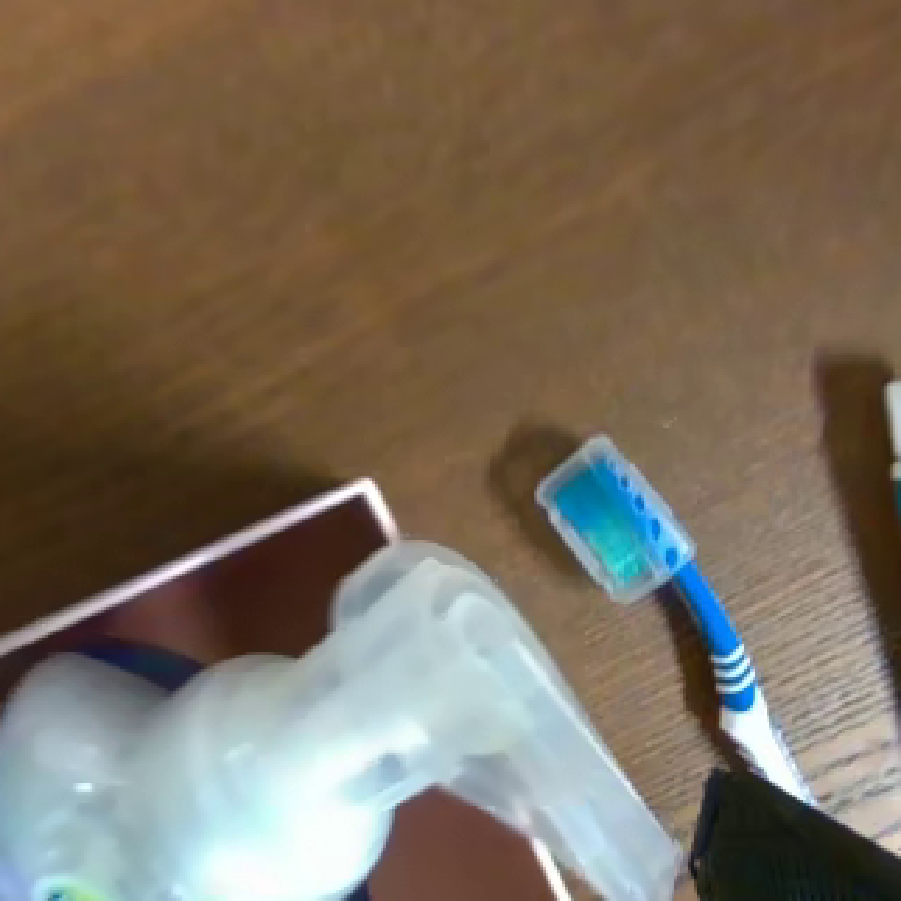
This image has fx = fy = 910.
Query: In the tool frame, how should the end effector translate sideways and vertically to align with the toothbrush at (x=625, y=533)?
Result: Right 73 mm, down 28 mm
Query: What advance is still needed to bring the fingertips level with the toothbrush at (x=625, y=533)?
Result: 120 mm
